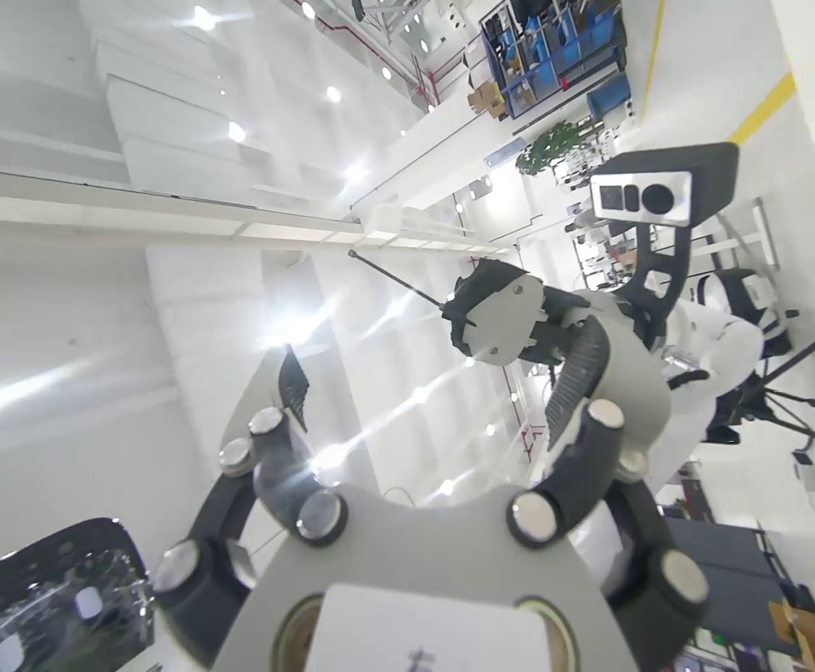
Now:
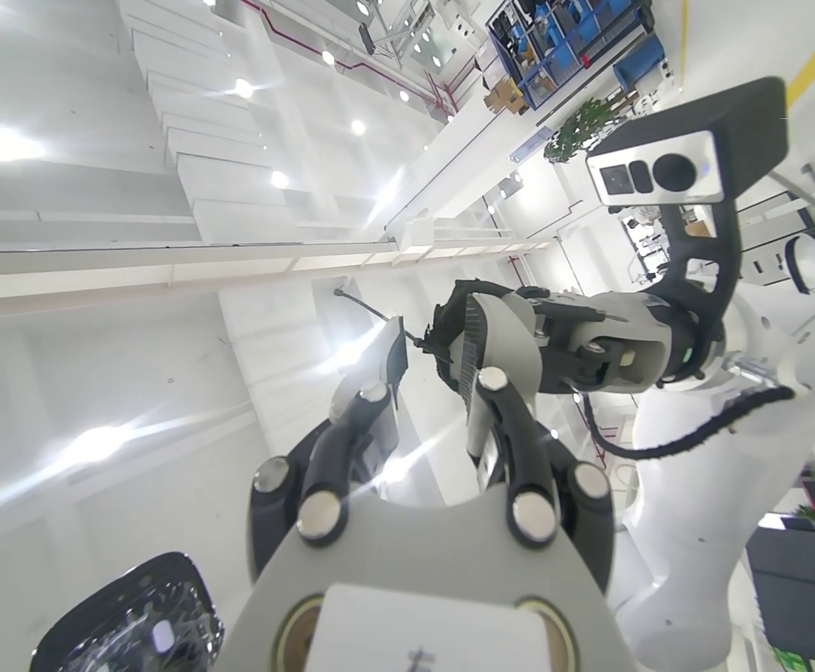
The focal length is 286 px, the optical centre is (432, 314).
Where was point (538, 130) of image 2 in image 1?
[513, 139]
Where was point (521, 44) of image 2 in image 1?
[510, 52]
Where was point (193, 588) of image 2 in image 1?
[125, 555]
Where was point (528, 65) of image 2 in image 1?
[513, 74]
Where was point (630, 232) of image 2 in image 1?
[579, 251]
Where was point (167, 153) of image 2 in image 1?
[94, 72]
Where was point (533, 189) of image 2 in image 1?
[500, 196]
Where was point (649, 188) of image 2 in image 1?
[636, 208]
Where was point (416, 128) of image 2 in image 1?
[395, 110]
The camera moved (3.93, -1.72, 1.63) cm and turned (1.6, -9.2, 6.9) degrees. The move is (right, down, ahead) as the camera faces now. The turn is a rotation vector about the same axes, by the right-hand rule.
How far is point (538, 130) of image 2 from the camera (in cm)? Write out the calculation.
Match in image 1: (513, 139)
Lens distortion: small
Corrected for the turn = (513, 139) rotated by (-1.6, 9.2, -6.9) degrees = (541, 129)
Disparity in x = 541 − 538 = 3 px, too small to triangulate
Depth by eye ≈ 466.9 cm
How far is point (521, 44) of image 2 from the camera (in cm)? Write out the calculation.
Match in image 1: (510, 52)
Lens distortion: small
Corrected for the turn = (510, 52) rotated by (-1.6, 9.2, -6.9) degrees = (526, 44)
Disparity in x = 526 − 521 = 5 px, too small to triangulate
Depth by eye ≈ 392.2 cm
